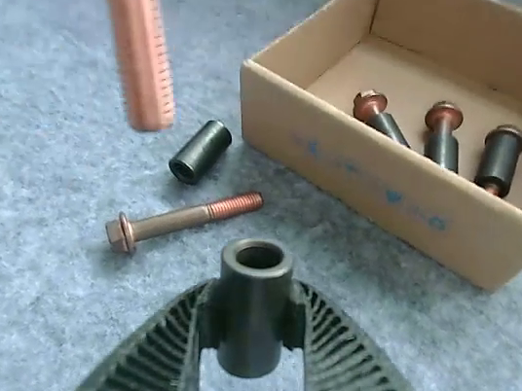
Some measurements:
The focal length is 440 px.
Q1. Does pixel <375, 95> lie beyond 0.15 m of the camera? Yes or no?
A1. yes

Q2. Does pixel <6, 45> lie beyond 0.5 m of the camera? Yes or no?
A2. no

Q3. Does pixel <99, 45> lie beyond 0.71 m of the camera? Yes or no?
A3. no

